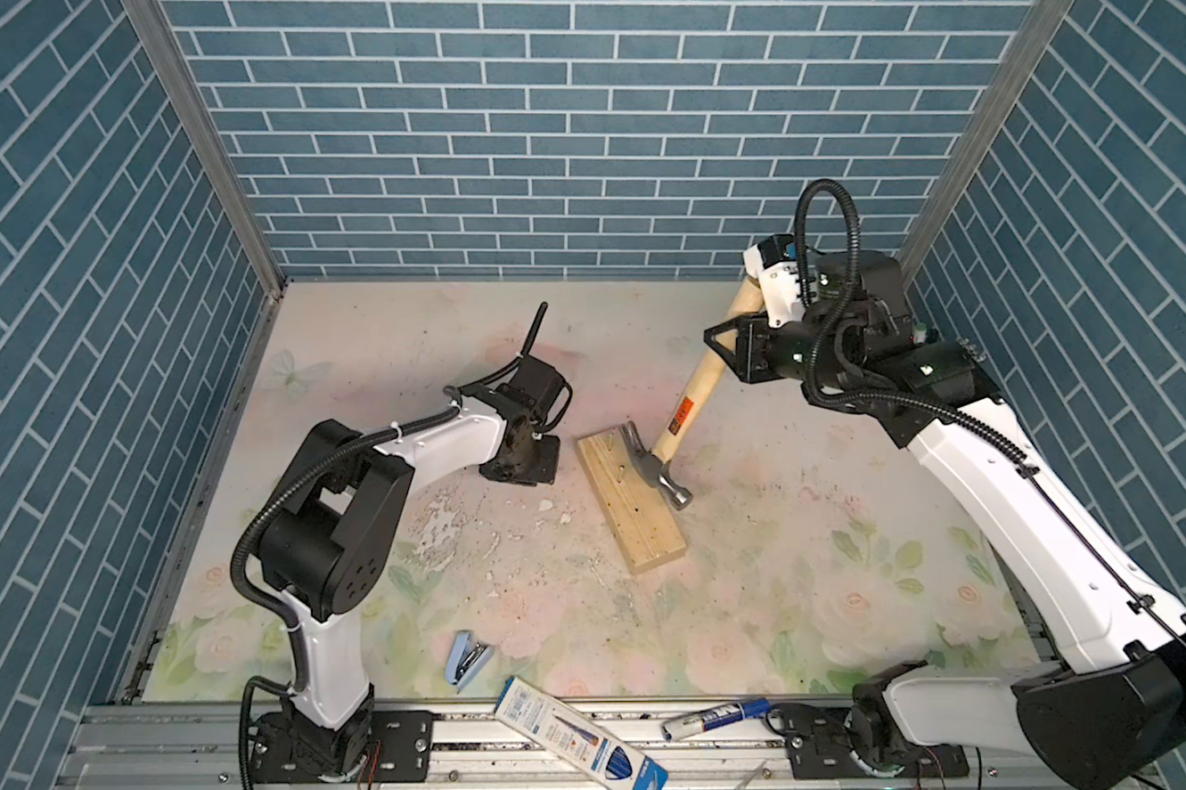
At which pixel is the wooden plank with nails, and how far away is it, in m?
(642, 516), 0.898 m
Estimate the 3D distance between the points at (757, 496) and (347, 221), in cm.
83.1
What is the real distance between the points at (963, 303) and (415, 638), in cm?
99.5
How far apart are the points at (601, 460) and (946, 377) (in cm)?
52.8
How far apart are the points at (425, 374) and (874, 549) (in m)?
0.73
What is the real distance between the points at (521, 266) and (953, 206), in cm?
76.0
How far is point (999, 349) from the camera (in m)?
0.99
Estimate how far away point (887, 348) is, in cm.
55.5
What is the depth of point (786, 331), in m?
0.64
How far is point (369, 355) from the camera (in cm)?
112.3
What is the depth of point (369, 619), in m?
0.85
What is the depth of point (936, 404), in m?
0.48
